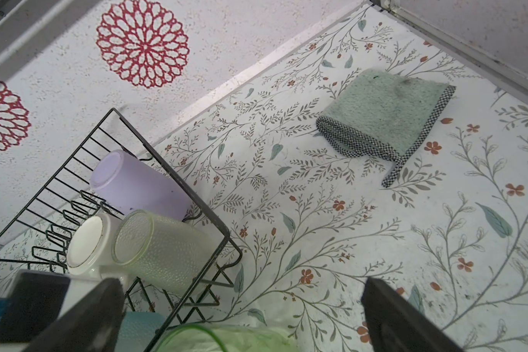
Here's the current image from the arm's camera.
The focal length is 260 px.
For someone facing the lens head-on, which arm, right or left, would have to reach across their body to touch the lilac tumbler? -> Left
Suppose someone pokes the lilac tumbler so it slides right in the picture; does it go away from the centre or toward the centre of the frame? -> Toward the centre
